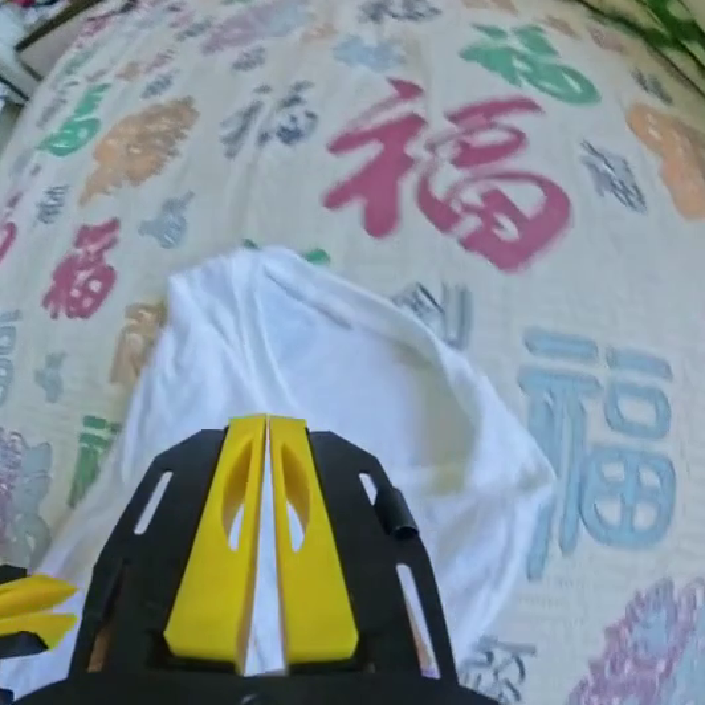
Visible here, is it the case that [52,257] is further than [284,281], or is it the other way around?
[52,257]

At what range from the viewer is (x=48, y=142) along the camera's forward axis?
0.43m

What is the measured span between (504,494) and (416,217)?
0.19 meters

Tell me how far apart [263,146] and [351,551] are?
1.140ft

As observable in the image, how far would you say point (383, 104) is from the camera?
1.025 feet

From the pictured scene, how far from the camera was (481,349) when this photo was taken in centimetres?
23.7

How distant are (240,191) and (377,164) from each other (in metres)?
0.12

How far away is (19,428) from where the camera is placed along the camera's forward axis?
281mm

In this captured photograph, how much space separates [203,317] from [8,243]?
393 millimetres

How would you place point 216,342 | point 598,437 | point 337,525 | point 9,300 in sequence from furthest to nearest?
point 9,300 > point 216,342 > point 598,437 > point 337,525

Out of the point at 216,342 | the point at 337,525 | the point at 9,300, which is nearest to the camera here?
the point at 337,525

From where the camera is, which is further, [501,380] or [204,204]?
[204,204]

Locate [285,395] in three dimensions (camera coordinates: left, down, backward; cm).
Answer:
(4.4, 2.8, -24.4)

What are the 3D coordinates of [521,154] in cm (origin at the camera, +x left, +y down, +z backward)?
(-14.3, -16.4, -28.0)

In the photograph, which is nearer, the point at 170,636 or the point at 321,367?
the point at 170,636

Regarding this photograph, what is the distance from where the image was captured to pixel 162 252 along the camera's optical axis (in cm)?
30.2

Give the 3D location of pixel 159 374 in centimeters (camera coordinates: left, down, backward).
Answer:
(15.0, 1.3, -26.6)

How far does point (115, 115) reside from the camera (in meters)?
0.41

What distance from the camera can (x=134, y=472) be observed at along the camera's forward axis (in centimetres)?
24.6

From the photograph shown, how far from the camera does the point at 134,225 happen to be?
0.32 m

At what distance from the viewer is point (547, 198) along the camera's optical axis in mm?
266

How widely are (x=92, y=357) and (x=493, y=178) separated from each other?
1.215 feet

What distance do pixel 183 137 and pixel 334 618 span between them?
444mm
